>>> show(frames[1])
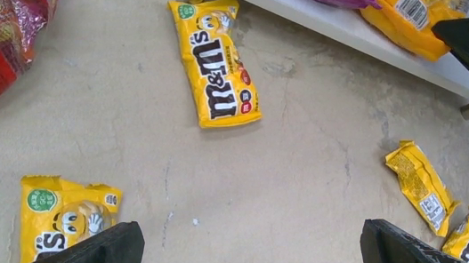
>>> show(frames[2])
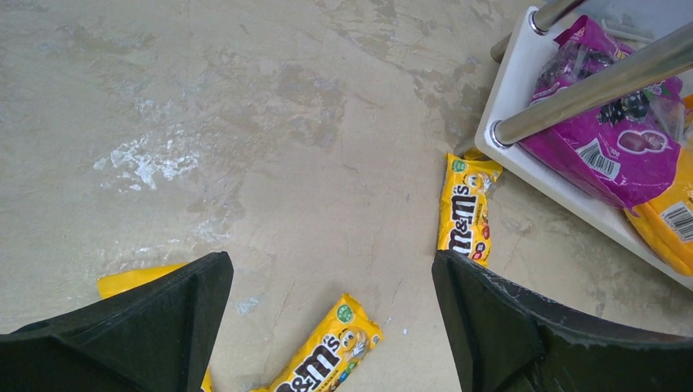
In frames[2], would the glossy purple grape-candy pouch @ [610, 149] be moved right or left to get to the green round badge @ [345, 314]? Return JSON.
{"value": "left"}
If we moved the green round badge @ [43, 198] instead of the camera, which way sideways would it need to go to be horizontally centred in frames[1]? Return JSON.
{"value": "right"}
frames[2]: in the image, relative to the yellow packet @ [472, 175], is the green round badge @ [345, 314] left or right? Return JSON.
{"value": "left"}
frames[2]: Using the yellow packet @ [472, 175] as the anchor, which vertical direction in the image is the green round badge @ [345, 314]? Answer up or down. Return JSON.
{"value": "down"}
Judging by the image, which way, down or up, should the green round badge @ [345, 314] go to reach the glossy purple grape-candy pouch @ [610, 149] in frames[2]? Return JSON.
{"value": "up"}
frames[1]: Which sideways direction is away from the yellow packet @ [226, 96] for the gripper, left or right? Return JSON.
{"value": "right"}
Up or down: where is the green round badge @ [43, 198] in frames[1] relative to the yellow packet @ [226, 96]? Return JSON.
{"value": "down"}
